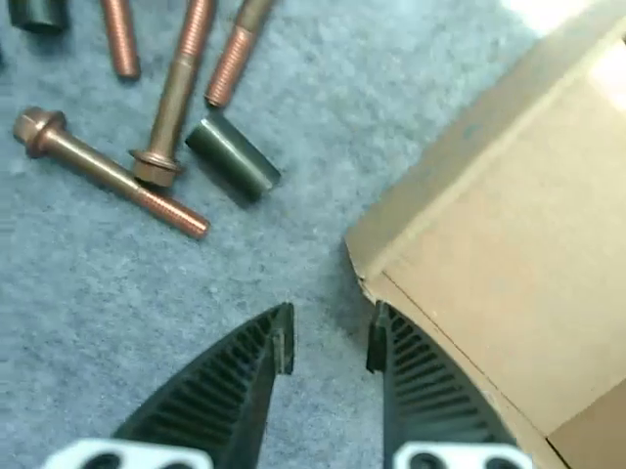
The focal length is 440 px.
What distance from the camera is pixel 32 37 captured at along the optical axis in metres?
0.16

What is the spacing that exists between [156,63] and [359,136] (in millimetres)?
82

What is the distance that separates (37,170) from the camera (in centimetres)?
17.2

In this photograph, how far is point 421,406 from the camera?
8.7 centimetres

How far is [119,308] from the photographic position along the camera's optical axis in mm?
188

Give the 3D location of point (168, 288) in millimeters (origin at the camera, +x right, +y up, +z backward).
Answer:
(-66, -23, -188)

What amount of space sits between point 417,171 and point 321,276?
0.197 feet

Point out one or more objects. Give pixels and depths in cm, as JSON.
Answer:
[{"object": "sleeve", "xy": [233, 158], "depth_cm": 16.3}, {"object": "bolt", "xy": [108, 171], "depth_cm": 16.6}]

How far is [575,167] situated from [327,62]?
11.3 cm

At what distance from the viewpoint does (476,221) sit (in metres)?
0.19

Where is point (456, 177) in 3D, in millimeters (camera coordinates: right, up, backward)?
(40, 18, -134)

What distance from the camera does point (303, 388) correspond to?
0.20 metres

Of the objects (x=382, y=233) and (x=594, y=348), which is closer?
(x=382, y=233)

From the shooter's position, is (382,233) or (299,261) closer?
(382,233)

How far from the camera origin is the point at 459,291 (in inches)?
7.75

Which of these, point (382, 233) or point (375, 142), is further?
point (375, 142)

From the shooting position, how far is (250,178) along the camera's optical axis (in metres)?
0.17
